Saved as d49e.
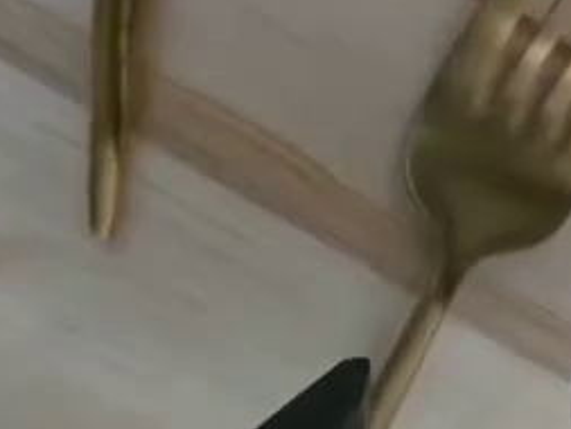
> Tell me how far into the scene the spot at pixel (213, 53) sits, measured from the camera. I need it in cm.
Close to 11.1 centimetres.
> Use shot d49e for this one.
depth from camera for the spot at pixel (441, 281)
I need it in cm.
Depth: 11.7 centimetres.
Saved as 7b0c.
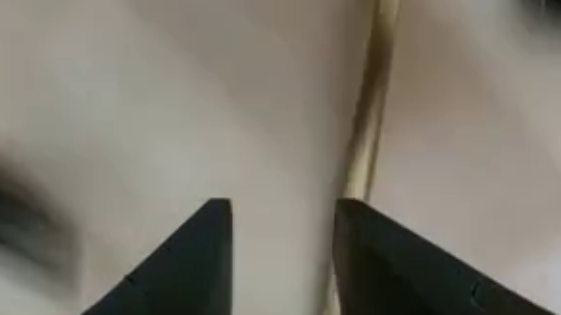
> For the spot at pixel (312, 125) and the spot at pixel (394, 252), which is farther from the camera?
It would be the spot at pixel (312, 125).
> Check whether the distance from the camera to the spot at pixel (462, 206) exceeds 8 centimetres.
yes
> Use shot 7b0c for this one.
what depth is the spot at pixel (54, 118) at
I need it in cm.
About 13.1 centimetres.
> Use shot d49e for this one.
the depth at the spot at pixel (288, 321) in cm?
Close to 12.6 centimetres.
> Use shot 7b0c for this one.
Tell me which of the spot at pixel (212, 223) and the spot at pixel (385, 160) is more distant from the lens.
The spot at pixel (385, 160) is deeper.
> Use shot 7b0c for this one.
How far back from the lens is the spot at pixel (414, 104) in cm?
I'd say 12.3 centimetres.
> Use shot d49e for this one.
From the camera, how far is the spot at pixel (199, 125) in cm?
About 11.5 centimetres from the camera.
